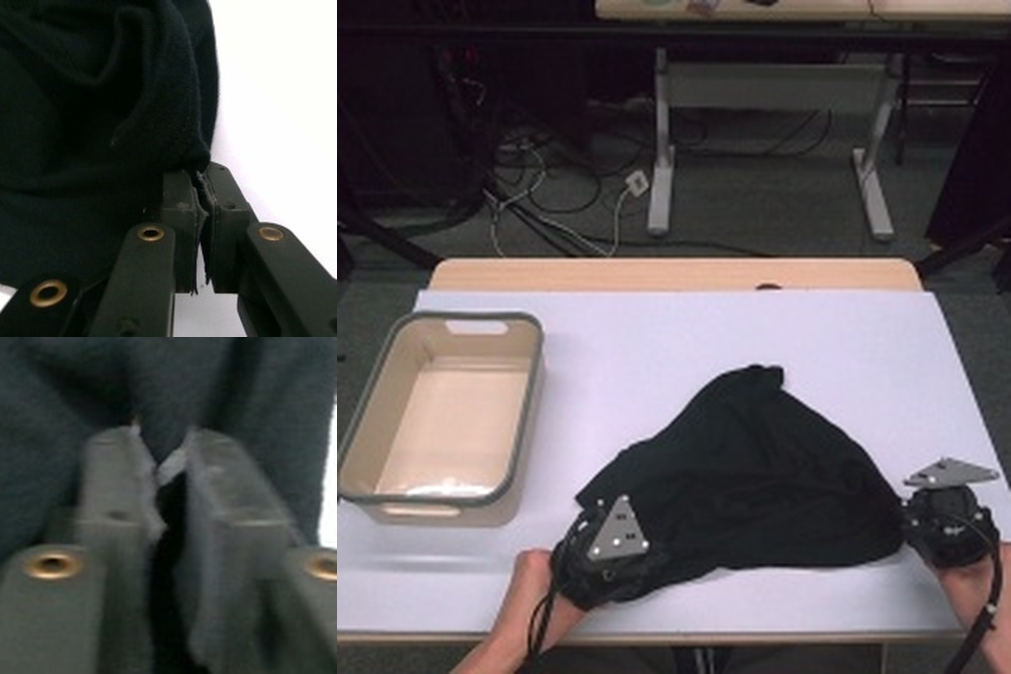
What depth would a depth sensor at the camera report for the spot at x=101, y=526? It's about 7.8 centimeters away.
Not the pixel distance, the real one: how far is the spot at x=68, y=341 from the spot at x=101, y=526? Around 4.6 centimeters, point to point.
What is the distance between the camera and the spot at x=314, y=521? I'd say 11.2 centimeters.
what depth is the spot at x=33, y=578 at Looks like 6.9 centimeters.
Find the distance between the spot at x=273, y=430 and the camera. It's roughly 11.7 centimeters from the lens.
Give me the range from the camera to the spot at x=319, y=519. That's 11.3 centimeters.
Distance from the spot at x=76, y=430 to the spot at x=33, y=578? Around 4.4 centimeters.
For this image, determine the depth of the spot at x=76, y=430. Estimated at 10.6 centimeters.
